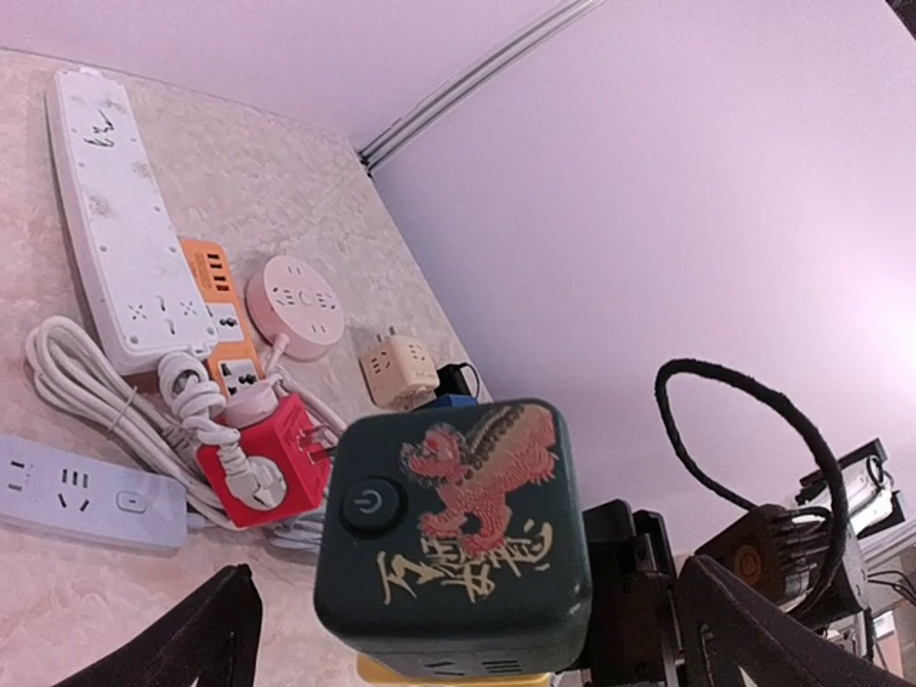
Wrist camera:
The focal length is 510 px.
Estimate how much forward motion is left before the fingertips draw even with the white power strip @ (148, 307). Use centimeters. Roughly 20.3 centimeters.
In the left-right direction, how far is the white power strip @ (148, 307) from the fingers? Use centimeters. Left 20.0 centimeters.
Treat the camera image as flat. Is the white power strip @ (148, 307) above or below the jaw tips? Above.
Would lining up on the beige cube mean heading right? No.
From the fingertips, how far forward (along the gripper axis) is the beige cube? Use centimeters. Roughly 37.9 centimeters.
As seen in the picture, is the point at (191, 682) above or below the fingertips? Below.
